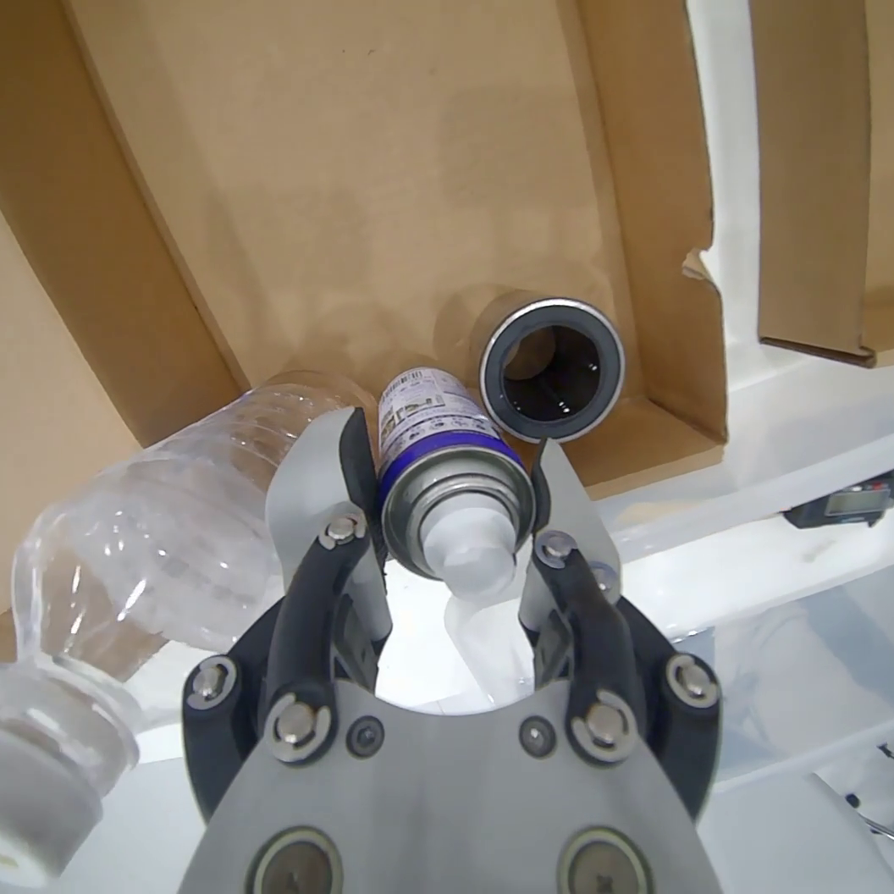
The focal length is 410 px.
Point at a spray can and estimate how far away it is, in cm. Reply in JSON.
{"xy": [455, 492], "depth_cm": 10.6}
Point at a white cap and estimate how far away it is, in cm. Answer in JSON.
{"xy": [470, 535], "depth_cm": 9.9}
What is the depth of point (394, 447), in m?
0.121
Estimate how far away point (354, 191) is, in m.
0.174
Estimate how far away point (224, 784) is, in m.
0.058
